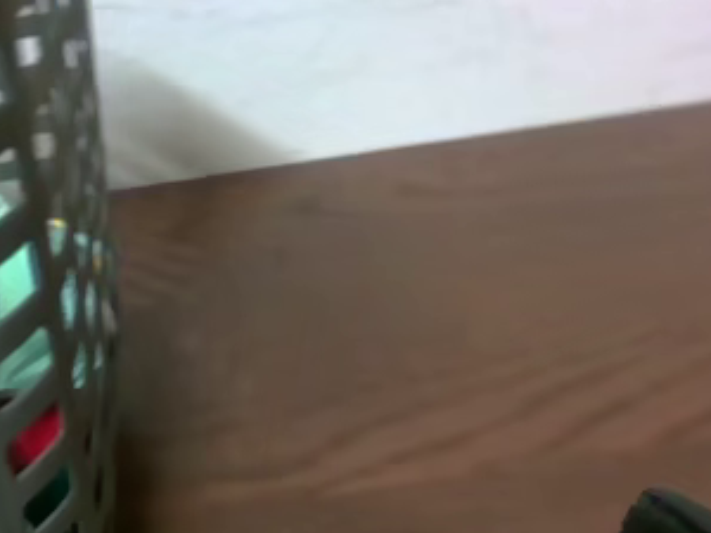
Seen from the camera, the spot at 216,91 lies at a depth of 59.0 centimeters.
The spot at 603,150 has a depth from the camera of 62.1 centimeters.
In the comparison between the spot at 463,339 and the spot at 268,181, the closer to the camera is the spot at 463,339.
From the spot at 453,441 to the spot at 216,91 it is 35.1 centimeters.
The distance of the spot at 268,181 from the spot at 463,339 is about 24.7 centimeters.
